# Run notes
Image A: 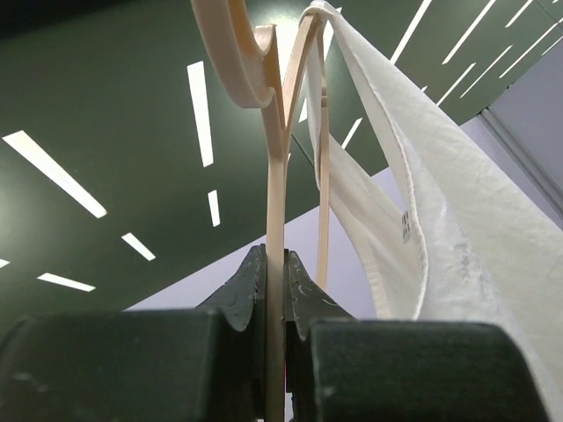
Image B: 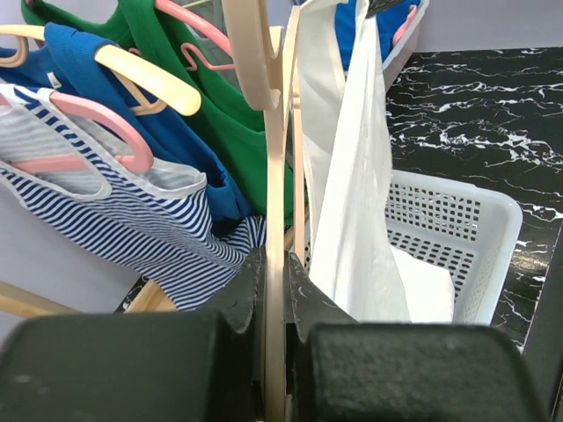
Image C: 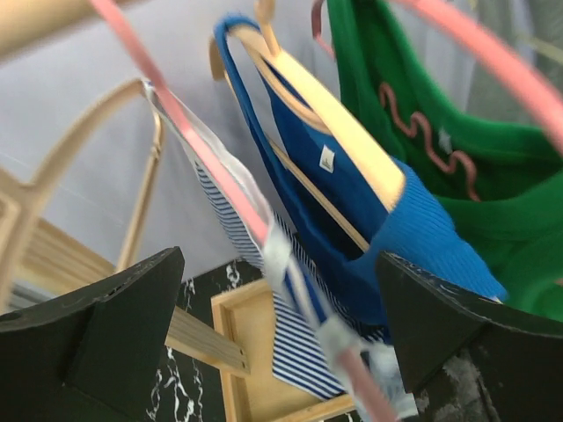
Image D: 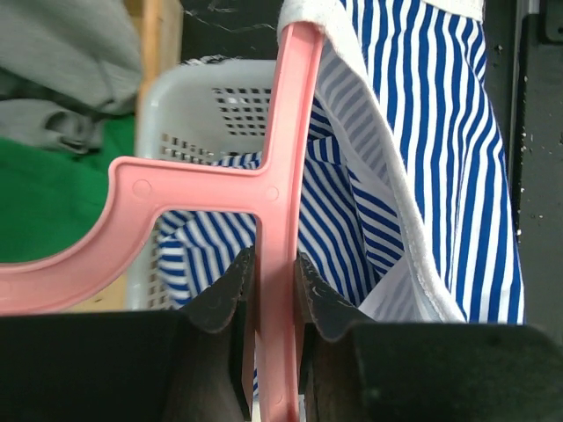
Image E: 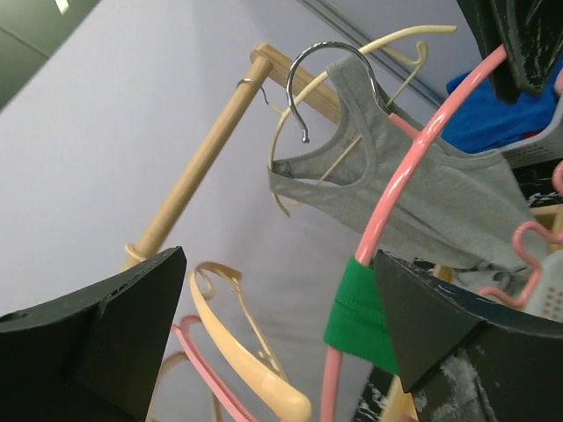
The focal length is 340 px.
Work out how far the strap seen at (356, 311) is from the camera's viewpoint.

Roughly 0.179 metres

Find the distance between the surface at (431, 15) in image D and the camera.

Roughly 0.165 metres

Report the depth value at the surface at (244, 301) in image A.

Roughly 0.088 metres

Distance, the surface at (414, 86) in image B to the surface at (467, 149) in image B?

Roughly 0.227 metres

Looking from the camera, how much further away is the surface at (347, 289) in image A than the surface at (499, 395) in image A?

Roughly 0.731 metres

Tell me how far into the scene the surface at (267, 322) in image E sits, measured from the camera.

Roughly 0.727 metres

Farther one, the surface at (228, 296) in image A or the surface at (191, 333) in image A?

The surface at (228, 296) in image A

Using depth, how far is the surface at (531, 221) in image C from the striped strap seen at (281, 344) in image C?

Roughly 0.478 metres

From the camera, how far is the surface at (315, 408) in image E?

Roughly 0.735 metres

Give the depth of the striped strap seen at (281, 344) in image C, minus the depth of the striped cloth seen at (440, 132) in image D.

0.407 metres

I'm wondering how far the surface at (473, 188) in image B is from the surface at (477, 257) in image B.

Roughly 0.112 metres

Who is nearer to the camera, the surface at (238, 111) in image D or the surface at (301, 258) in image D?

The surface at (301, 258) in image D

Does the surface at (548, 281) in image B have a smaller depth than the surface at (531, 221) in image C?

Nope

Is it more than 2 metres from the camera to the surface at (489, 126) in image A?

Nope

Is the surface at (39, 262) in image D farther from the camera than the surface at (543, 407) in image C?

Yep

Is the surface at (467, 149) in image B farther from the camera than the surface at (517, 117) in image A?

Nope

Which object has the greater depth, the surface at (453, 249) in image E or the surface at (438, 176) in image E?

The surface at (453, 249) in image E

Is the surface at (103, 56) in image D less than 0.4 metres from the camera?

Yep

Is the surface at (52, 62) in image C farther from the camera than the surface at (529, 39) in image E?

Yep

